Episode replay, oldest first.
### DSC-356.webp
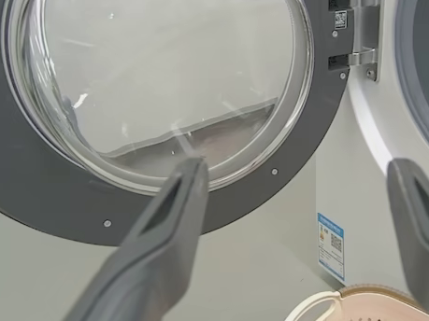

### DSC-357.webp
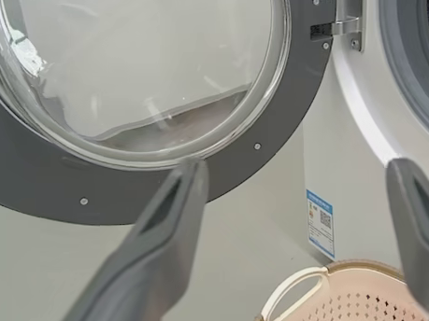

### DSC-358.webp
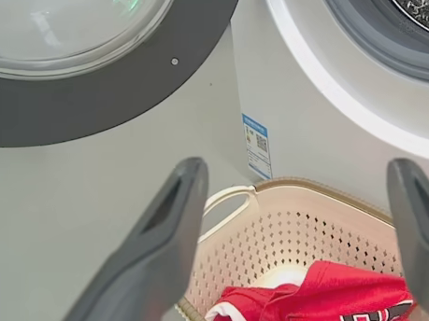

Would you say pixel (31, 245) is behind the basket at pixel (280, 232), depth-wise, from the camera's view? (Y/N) Y
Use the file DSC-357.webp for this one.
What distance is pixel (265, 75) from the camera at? About 43.5cm
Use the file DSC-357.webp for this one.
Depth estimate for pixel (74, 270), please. About 85.5cm
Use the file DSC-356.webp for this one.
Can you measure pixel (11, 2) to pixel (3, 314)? About 60.4cm
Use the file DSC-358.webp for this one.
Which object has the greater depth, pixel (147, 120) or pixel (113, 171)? Pixel (147, 120)
